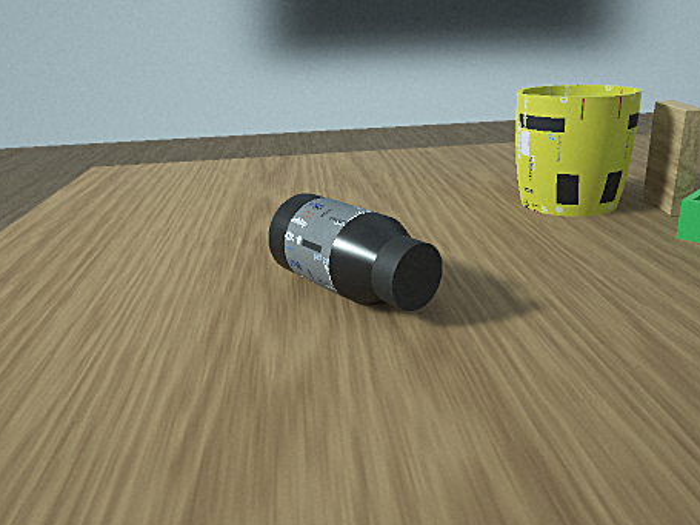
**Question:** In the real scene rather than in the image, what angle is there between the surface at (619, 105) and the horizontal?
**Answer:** 90 deg.

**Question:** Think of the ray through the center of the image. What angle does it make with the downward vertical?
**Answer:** 69 deg.

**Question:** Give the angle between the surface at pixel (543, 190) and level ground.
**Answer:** 80 deg.

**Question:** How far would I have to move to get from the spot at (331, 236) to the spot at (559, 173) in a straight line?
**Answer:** 18.6 centimetres.

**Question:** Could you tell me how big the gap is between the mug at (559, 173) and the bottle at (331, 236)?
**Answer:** 14.6 centimetres.

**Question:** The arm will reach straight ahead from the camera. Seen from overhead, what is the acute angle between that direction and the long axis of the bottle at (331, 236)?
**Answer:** 38 deg.

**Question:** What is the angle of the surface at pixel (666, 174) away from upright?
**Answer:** 0 deg.

